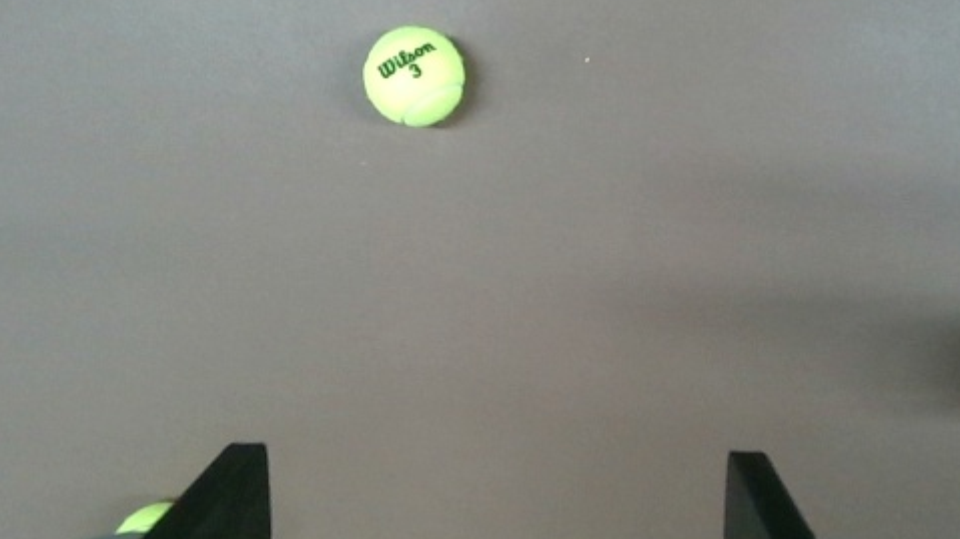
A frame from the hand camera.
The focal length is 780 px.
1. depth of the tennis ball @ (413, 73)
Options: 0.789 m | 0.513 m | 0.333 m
0.513 m
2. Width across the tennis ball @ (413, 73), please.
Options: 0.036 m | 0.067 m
0.067 m
